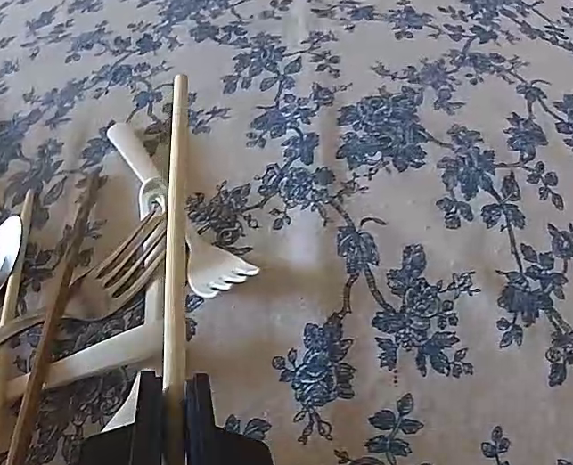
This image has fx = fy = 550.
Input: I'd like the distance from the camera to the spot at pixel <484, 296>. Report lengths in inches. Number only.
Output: 8.4
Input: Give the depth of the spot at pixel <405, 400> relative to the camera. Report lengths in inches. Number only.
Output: 7.4
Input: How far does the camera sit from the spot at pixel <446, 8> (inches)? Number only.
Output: 14.4
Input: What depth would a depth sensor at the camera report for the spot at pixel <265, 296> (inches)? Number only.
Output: 8.7
